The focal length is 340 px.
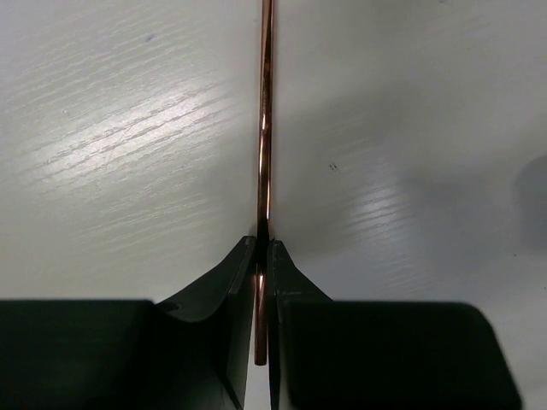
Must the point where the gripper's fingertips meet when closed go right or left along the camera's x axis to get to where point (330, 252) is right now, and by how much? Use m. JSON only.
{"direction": "right", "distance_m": 0.032}

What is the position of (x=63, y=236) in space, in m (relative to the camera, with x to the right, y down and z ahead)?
(-0.092, 0.012, 0.146)

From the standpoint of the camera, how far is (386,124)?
13.8cm

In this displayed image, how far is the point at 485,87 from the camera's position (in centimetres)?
13.6

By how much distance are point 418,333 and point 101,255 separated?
150mm

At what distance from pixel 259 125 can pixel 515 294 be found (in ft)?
0.51

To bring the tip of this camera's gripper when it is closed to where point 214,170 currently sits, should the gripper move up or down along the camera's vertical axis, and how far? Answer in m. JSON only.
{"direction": "up", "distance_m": 0.032}

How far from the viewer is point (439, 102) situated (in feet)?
0.45

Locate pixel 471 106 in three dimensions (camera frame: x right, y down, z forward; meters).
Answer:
(0.082, -0.042, 0.138)

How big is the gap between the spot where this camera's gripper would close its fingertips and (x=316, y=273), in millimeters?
32

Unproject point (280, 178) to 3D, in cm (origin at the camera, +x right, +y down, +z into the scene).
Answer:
(0.3, -1.2, 14.4)

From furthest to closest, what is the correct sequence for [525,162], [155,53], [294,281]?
[525,162], [155,53], [294,281]

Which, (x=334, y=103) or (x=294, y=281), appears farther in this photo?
(x=334, y=103)

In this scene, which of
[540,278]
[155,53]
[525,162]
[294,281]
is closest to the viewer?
[294,281]

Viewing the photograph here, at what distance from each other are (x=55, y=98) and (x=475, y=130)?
0.17 m

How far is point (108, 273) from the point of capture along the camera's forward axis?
0.502ft

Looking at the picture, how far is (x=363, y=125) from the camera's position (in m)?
0.14

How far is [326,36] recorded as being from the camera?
12.7 centimetres

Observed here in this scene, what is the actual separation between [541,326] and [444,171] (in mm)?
109

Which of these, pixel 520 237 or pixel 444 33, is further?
pixel 520 237

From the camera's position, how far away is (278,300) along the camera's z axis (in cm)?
7.8

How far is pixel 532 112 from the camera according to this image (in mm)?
140

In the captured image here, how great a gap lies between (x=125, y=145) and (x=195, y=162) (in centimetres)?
2.9

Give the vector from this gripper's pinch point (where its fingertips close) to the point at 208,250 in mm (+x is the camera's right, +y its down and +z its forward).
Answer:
(-24, 3, 3)

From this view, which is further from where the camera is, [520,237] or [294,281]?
[520,237]

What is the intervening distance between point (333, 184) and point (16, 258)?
14.4 cm

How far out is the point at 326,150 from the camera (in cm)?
14.1
